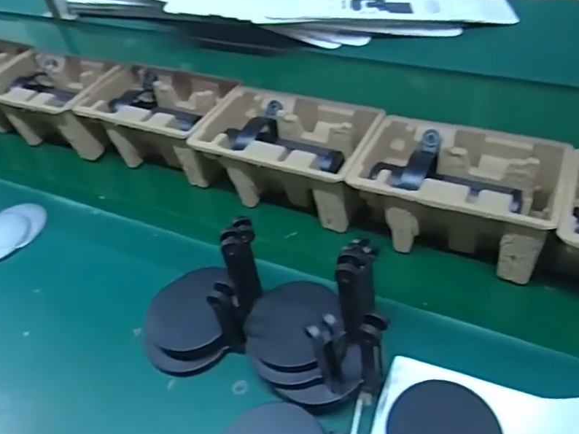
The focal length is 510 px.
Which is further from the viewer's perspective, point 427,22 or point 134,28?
point 134,28

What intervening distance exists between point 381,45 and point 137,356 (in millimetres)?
802

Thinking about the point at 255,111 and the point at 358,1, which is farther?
the point at 358,1

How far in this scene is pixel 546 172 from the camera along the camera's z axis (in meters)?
0.59

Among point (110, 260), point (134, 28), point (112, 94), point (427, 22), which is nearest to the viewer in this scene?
point (110, 260)

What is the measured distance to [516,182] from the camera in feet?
1.87

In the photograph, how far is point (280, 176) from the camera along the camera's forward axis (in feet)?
2.22

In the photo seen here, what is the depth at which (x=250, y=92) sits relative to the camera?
72.7 cm

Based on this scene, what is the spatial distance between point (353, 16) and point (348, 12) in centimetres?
1.5

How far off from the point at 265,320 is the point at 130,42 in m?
1.04

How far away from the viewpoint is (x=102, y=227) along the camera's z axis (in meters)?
0.72

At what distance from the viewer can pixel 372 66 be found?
43.44 inches

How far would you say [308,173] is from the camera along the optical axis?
599 mm

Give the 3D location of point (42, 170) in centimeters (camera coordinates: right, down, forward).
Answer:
(-45.6, -8.7, 95.9)

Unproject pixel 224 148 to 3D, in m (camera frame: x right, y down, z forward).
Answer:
(-0.083, -0.088, 0.655)

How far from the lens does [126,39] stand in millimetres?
1311

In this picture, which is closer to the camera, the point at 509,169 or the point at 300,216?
the point at 509,169

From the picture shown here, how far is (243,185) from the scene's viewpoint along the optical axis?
0.68 meters

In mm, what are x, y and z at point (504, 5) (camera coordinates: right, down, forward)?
(451, -445, 1042)

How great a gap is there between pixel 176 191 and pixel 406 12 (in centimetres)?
59.1

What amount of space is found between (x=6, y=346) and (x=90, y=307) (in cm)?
9.7

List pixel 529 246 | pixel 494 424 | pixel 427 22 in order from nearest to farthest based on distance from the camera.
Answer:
pixel 494 424
pixel 529 246
pixel 427 22

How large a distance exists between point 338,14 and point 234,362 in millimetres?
747
